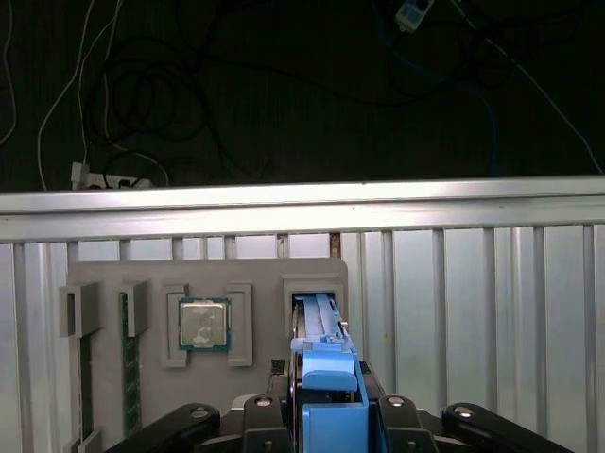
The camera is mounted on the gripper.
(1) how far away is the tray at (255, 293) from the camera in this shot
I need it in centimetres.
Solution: 27.6 centimetres
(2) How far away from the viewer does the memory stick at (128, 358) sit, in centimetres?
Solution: 25.7 centimetres
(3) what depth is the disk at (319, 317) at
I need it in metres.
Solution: 0.195 metres
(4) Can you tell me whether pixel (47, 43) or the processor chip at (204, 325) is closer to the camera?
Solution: the processor chip at (204, 325)
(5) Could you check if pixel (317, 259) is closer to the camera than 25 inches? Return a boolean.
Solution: true
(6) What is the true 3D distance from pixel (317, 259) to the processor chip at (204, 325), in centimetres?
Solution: 9.4 centimetres
